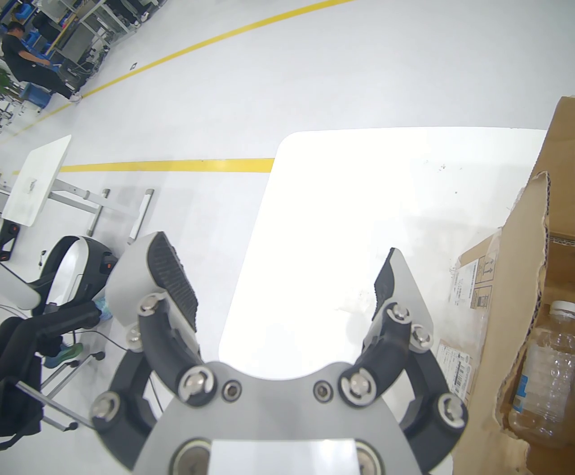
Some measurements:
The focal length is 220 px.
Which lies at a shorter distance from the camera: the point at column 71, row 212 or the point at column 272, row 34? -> The point at column 272, row 34
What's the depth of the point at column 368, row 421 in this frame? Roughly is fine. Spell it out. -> Five centimetres
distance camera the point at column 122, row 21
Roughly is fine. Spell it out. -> Three hundred fourteen centimetres
